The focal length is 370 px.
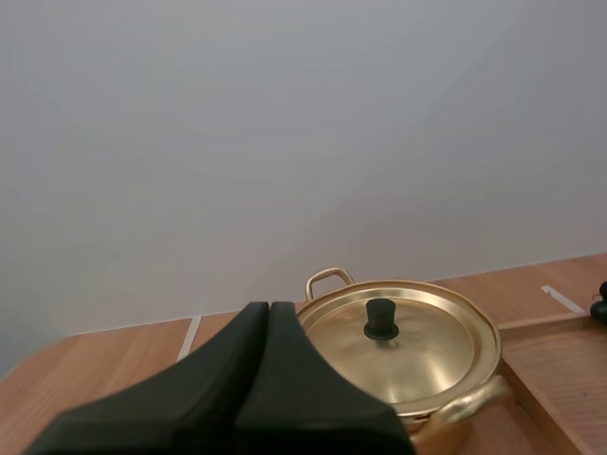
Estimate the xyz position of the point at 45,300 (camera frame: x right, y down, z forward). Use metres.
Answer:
(-0.353, 0.101, 0.486)

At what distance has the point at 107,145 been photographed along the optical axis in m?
0.422

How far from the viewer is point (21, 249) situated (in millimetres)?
459

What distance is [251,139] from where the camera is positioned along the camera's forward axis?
0.431m

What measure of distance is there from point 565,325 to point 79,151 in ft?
1.811

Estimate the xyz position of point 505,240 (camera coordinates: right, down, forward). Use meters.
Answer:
(0.266, 0.021, 0.496)

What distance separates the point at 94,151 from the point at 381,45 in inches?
13.72

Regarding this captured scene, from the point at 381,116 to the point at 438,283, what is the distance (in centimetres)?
23.8

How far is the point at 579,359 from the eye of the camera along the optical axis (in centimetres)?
32.3

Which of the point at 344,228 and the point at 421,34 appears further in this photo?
the point at 344,228

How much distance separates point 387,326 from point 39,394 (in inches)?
15.28

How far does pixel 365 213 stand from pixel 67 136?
0.362m

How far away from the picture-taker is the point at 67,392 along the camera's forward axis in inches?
15.49

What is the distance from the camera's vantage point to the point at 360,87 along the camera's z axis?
1.375 ft

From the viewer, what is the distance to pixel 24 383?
0.421 metres

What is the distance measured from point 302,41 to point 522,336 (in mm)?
381

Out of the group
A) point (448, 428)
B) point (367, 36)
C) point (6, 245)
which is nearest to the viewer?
point (448, 428)

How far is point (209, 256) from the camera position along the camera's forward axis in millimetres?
479

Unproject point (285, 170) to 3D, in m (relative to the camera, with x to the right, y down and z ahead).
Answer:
(-0.030, -0.066, 0.446)

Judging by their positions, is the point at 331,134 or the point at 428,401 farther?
the point at 331,134

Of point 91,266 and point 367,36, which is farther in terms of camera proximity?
point 91,266

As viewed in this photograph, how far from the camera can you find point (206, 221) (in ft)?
1.515

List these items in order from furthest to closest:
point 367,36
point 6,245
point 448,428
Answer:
point 6,245, point 367,36, point 448,428
